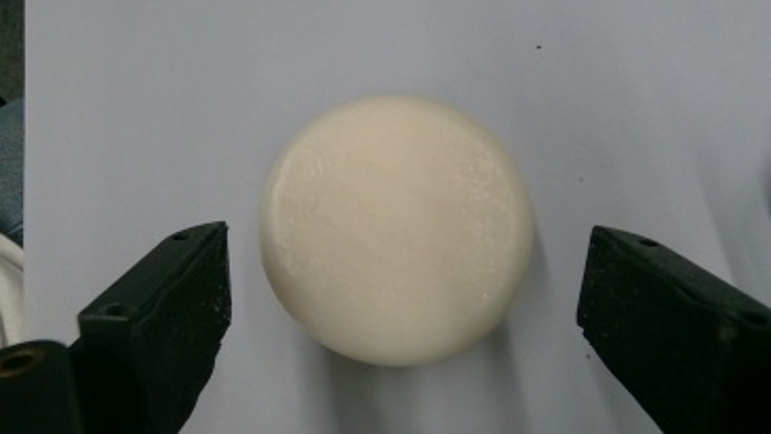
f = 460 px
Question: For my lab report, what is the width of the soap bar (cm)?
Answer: 6.0

